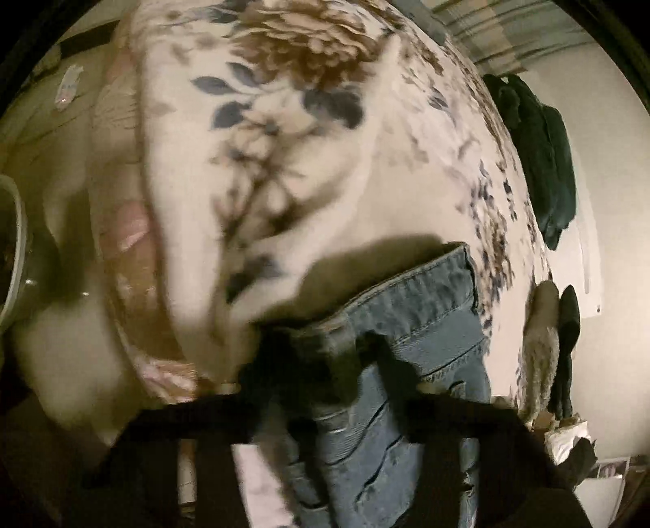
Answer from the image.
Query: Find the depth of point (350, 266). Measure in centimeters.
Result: 13.2 cm.
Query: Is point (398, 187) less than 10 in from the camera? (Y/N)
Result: Y
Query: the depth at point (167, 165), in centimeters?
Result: About 9.0 cm.
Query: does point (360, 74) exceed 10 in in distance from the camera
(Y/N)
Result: N
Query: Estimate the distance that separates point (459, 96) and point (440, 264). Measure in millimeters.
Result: About 402 mm.
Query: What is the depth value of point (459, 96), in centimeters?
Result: About 32.7 cm.
